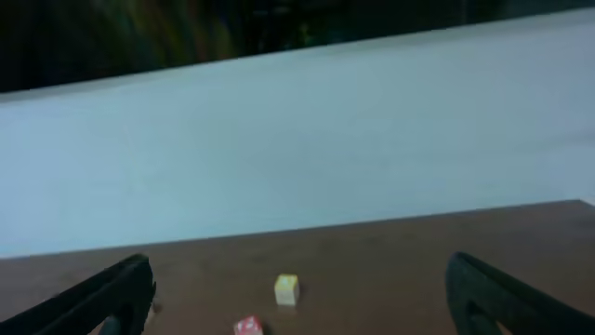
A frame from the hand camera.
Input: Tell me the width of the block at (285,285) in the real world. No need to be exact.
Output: ~0.03 m
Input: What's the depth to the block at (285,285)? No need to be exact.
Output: ~0.45 m
